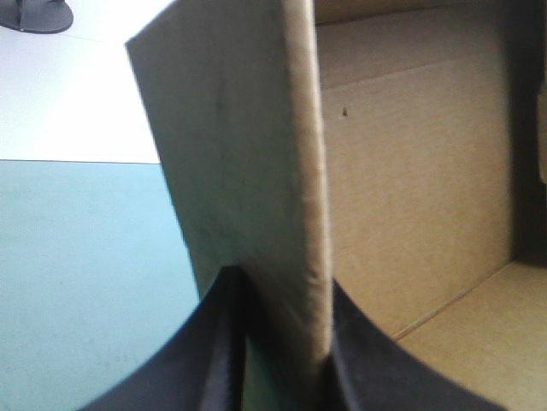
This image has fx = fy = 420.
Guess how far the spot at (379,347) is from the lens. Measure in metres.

0.076 m.

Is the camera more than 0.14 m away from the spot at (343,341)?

No.

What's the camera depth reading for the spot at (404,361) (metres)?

0.071 m.

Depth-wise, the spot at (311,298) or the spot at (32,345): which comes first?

The spot at (311,298).

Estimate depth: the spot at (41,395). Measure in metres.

0.376 m.

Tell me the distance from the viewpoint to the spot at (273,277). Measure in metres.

0.094 m.

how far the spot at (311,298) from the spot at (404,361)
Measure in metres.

0.021 m.

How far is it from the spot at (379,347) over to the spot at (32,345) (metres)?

0.422 m.

